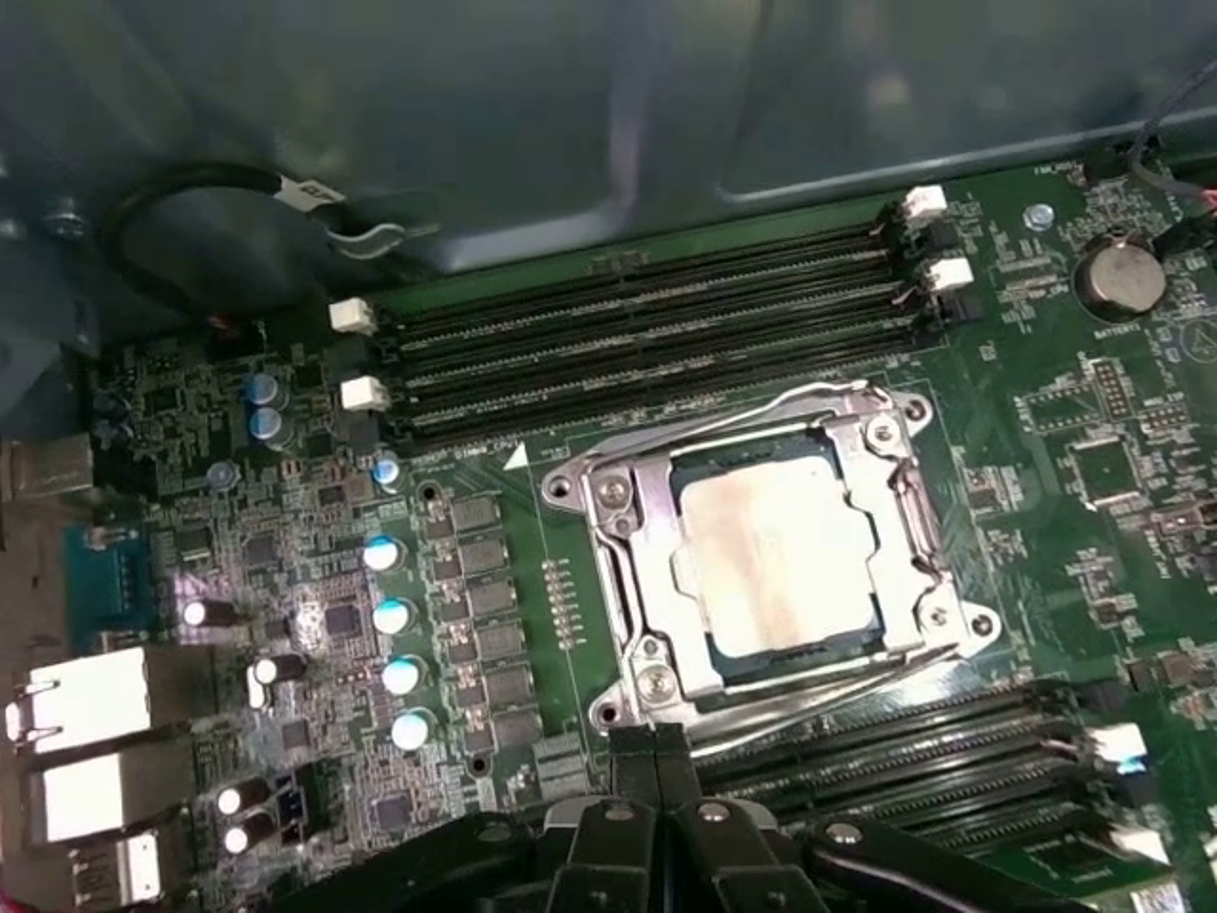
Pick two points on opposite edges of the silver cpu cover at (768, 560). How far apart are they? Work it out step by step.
True size ~ 8.3 cm
Edge pixels: (607, 604), (934, 517)
Size in the image = sqrt((934 - 607)**2 + (604 - 517)**2) = 338 px
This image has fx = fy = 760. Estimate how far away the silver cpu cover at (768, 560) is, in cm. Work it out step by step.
Distance from the camera = focal length * true size / size in the image = 760 * 8.3 / 338 = 18.7 cm
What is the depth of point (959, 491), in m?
0.19
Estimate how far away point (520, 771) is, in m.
0.17
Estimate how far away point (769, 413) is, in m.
0.19
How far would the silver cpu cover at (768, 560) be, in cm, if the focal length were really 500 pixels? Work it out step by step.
Distance from the camera = focal length * true size / size in the image = 500 * 8.3 / 338 = 12.3 cm
